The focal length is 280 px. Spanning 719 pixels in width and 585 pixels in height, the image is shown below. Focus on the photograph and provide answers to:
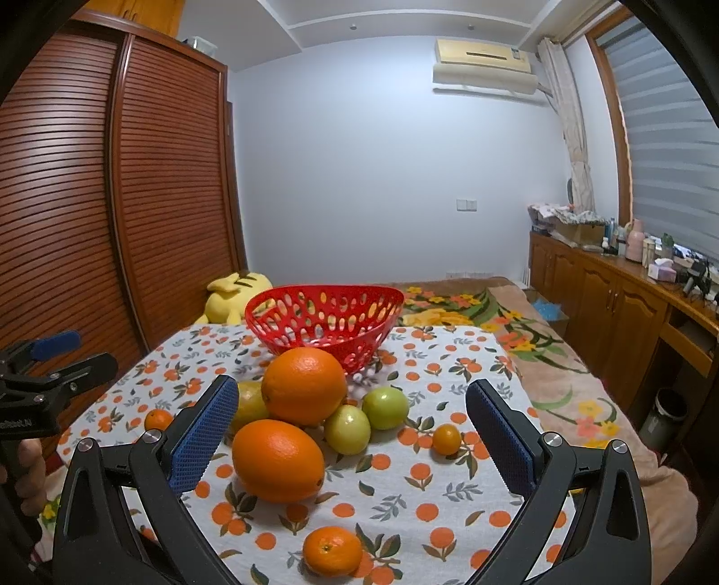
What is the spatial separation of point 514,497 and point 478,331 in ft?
1.157

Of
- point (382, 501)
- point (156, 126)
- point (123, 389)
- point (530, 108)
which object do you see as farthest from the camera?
point (530, 108)

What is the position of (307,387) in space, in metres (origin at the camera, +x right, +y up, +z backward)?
(-0.040, -0.080, -0.238)

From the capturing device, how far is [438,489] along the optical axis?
8.34 inches

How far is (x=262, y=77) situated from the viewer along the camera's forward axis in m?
1.830

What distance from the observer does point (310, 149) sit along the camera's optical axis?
205.4 centimetres

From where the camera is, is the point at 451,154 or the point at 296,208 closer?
the point at 451,154

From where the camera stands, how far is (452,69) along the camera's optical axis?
145.6cm

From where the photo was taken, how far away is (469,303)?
1.297m

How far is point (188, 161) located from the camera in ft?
3.206

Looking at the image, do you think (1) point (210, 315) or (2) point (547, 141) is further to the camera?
(2) point (547, 141)

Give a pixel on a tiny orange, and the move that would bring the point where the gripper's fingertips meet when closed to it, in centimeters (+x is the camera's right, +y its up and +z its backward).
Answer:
[446, 439], offset (9.6, -10.8, -11.8)

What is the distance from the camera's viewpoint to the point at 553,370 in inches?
28.40

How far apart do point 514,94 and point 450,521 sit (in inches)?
106.88

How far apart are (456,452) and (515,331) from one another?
3.023 feet

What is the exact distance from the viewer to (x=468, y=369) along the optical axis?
394 millimetres

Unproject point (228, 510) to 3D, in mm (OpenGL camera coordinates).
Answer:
(-121, -207, -190)

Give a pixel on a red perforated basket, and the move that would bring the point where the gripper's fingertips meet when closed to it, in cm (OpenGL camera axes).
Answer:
(324, 319), offset (-5.4, -0.3, -39.6)

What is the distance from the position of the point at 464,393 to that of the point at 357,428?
0.560ft
